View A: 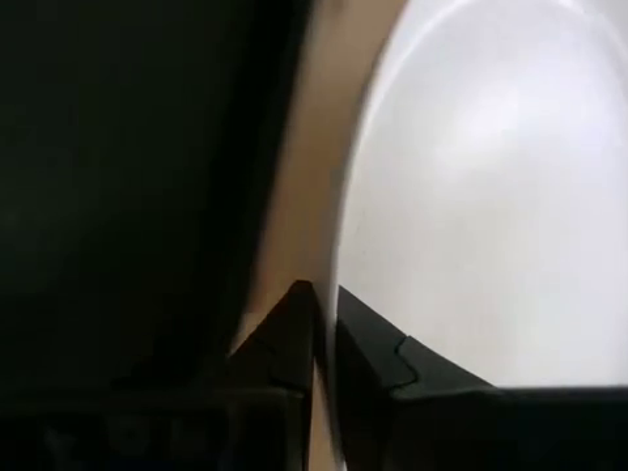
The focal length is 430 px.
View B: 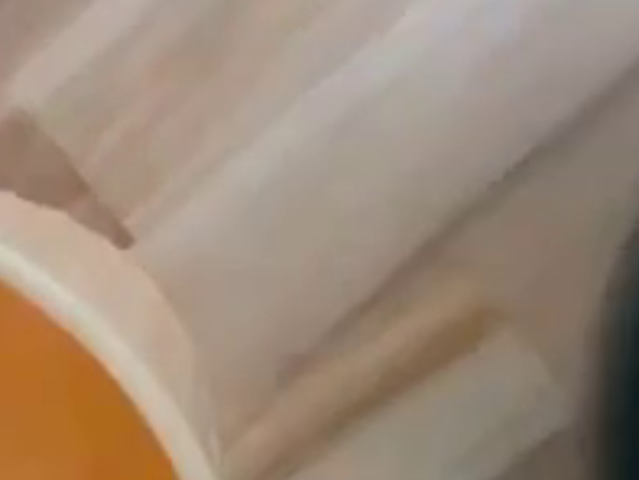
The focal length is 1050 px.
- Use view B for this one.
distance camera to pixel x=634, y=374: 20.6 centimetres
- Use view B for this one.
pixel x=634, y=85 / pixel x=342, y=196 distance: 7.0 centimetres
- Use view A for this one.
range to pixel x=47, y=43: 13.7 centimetres
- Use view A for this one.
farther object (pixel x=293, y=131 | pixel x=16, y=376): Pixel x=293, y=131
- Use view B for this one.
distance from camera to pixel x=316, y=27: 26.6 centimetres
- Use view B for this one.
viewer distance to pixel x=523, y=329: 25.9 centimetres
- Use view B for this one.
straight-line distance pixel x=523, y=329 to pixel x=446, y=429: 3.0 centimetres
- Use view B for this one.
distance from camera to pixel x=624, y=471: 20.5 centimetres
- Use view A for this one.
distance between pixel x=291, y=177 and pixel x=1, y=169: 10.4 centimetres
